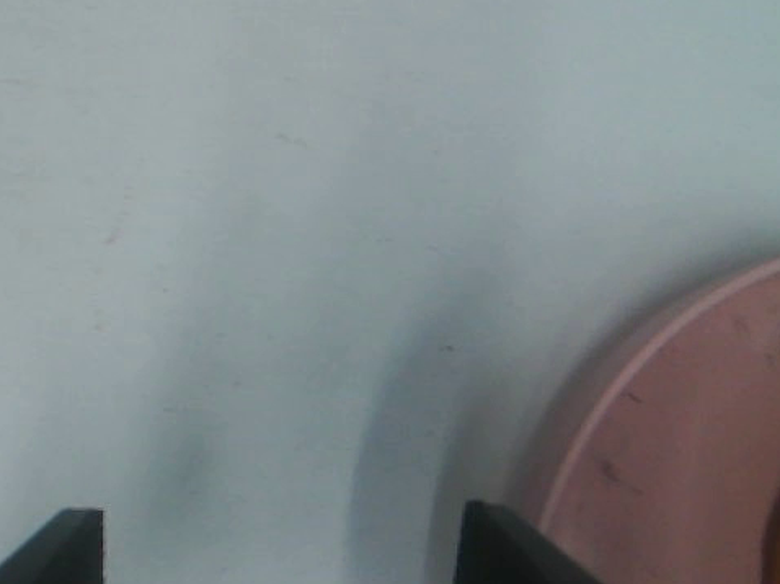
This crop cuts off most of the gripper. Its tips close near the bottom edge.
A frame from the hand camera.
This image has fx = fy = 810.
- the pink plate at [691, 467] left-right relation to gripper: Right
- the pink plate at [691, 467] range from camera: 23 centimetres
